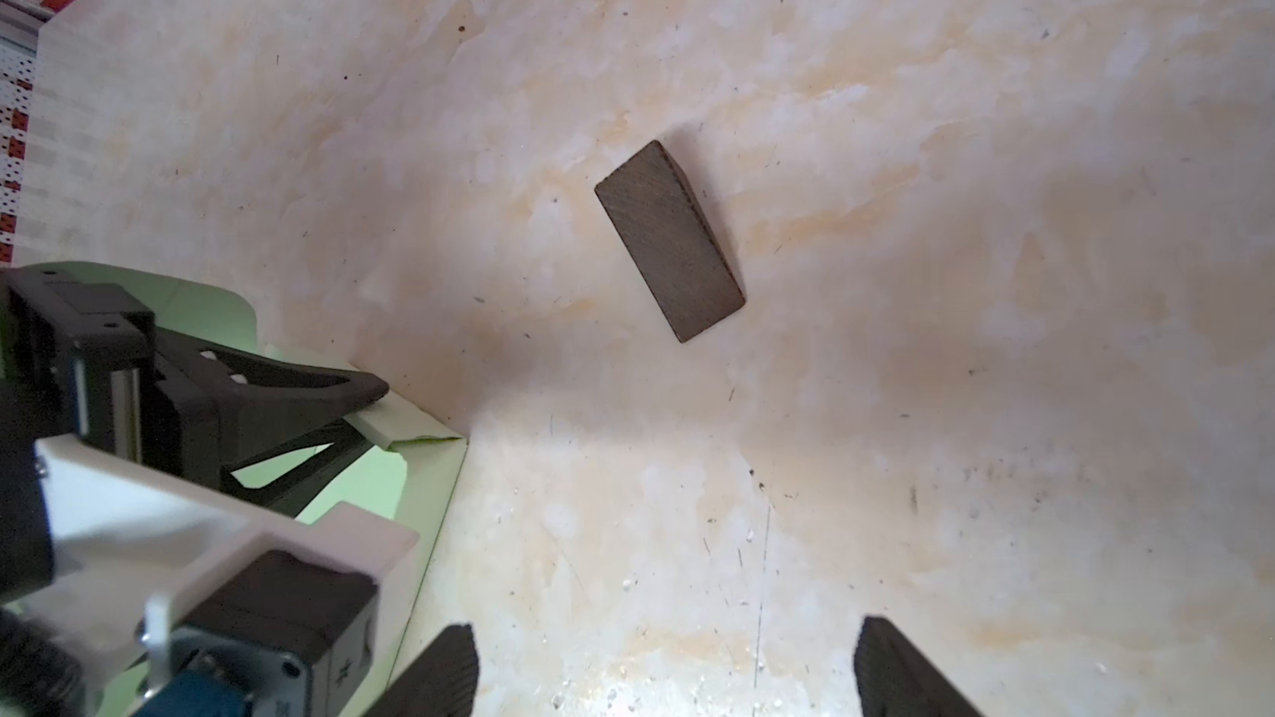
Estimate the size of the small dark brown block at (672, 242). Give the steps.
True span ~ 6.4 cm
Opposite edges: (627, 161), (717, 322)
Span in pixels = sqrt((717 - 627)**2 + (322 - 161)**2) = 184 px
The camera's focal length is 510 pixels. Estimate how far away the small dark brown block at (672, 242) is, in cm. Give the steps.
Distance from the camera = focal length * true span / span in pixels = 510 * 6.4 / 184 = 17.7 cm
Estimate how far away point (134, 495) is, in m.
0.128
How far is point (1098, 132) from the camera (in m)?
0.150
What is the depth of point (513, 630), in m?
0.220
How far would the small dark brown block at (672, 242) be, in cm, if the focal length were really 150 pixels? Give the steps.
Distance from the camera = focal length * true span / span in pixels = 150 * 6.4 / 184 = 5.2 cm
